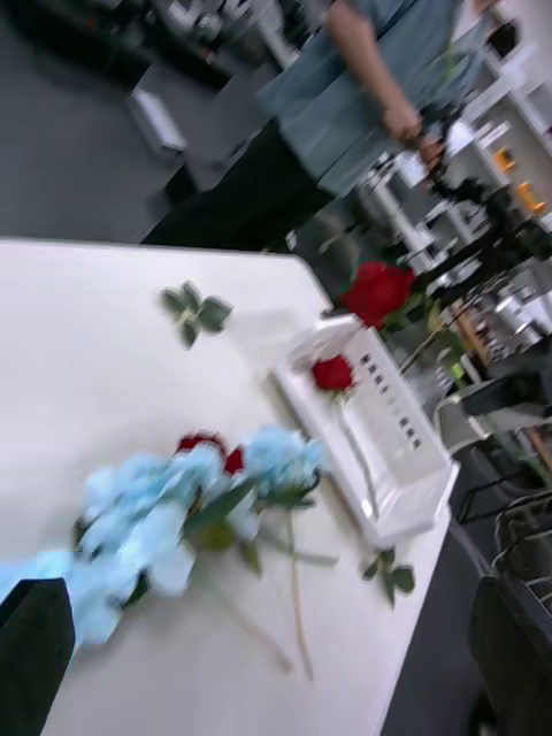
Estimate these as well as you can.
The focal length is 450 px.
I need the actual distance from pixel [326, 216] to pixel [446, 564], not the on-screen one. (in feet) A rough figure will do. 9 ft
Distance, pixel [484, 107] to pixel [24, 339]? (in feet) A rough figure will do. 17 ft
Quick one: depth of pixel [484, 107]? (in feet) A rough figure will do. 15 ft
